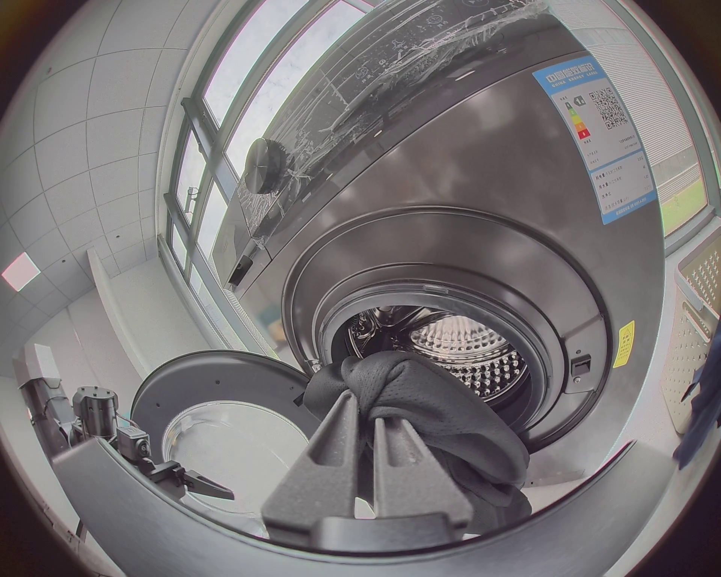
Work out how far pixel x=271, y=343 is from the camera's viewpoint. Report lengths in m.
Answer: 0.387 meters
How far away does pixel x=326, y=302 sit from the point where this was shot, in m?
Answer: 0.246 meters
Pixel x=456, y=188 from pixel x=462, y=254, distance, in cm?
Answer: 5.1 centimeters
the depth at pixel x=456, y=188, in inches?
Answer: 4.6 inches
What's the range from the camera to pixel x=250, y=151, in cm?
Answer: 16.5 centimeters
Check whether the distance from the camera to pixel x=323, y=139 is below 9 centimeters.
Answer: no
